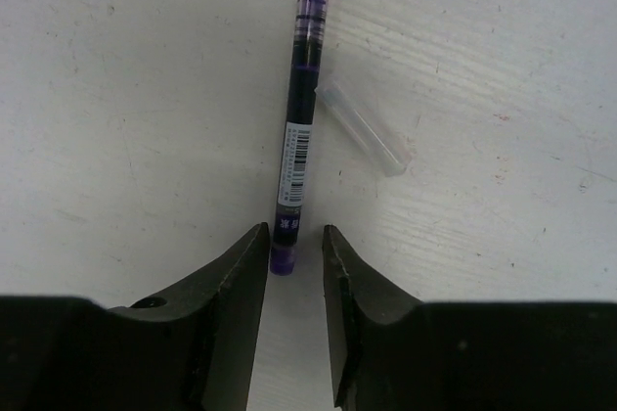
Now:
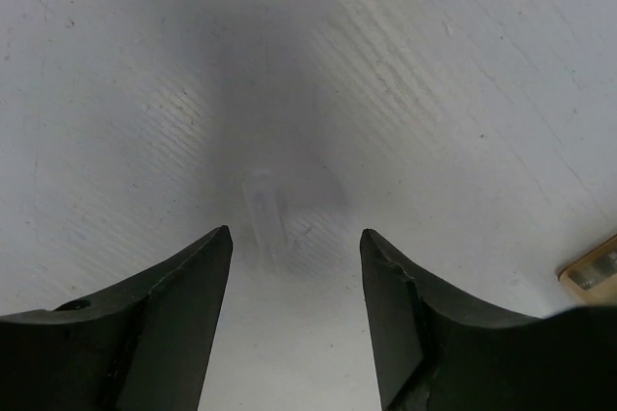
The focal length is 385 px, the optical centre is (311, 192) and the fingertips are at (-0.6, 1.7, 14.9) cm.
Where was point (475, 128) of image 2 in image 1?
out of view
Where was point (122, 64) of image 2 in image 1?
[165, 25]
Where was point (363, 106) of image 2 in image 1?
out of view
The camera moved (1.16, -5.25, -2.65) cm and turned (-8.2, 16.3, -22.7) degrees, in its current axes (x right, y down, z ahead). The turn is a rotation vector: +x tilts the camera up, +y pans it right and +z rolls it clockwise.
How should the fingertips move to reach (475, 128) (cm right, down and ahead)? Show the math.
Match in image 1: out of view, so can't triangulate
Depth by eye: about 15.2 cm
Right of the camera = (x - centre x) * depth / focal length = (475 - 311) * 15.2 / 385 = 6.5 cm
Down from the camera = (y - centre y) * depth / focal length = (128 - 192) * 15.2 / 385 = -2.5 cm
From the fingertips = (right, down, depth) - fingertips = (6.5, -2.5, 15.2) - (-0.6, 1.7, 14.9) = (7.1, -4.2, 0.3) cm
Is that point where the fingertips would close? no
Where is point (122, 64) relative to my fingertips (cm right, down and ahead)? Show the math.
Match in image 1: (165, 25)
Lens distortion: small
With the camera's turn undone = (165, 25) rotated by (8.2, -16.3, 22.7) degrees = (116, -156)
Parallax in y = -156 - 64 = -220 px
Pixels from centre = -156 - 192 = -348 px
Depth = (focal length * move down - pixels from centre * move ahead) / parallax = (385 * (-5.25) - (-348) * (-2.65)) / (-220) = (-2021.25 - 922.2) / (-220) = -2943.45 / (-220) = 13.4 cm
Right of the camera = (x - centre x) * depth / focal length = (122 - 311) * 13.4 / 385 = -6.6 cm
Down from the camera = (y - centre y) * depth / focal length = (64 - 192) * 13.4 / 385 = -4.5 cm
From the fingertips = (right, down, depth) - fingertips = (-6.6, -4.5, 13.4) - (-0.6, 1.7, 14.9) = (-6.0, -6.2, -1.5) cm
Is that point where the fingertips would close? no
